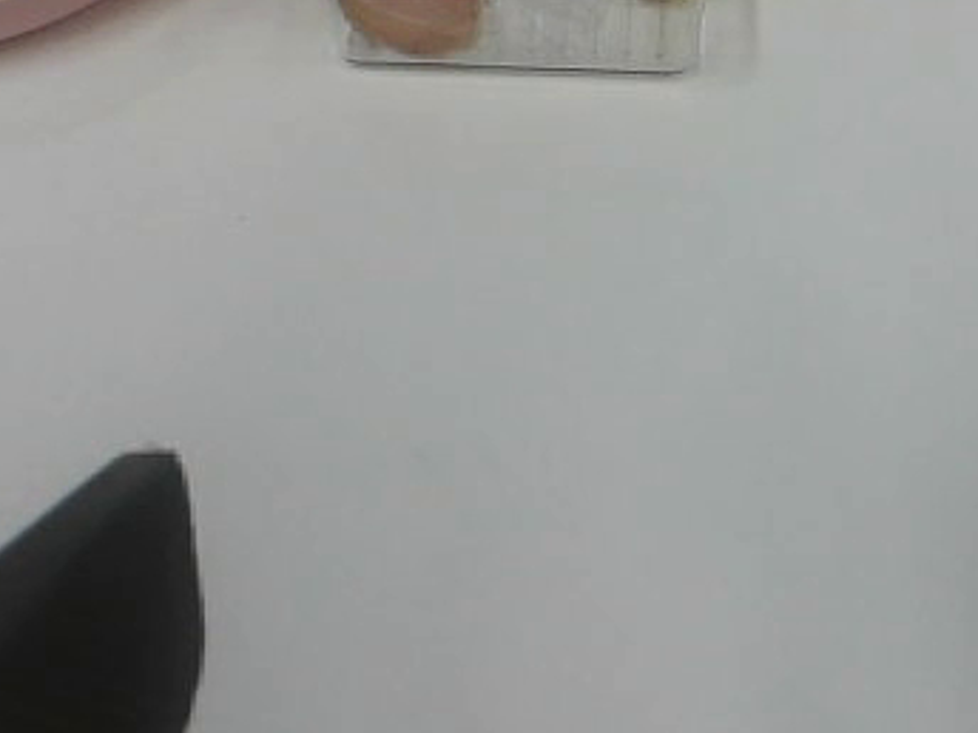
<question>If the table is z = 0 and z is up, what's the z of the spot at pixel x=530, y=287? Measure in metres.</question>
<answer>Its height is 0.000 meters.</answer>
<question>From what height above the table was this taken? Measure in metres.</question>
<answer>It's 0.349 meters up.</answer>
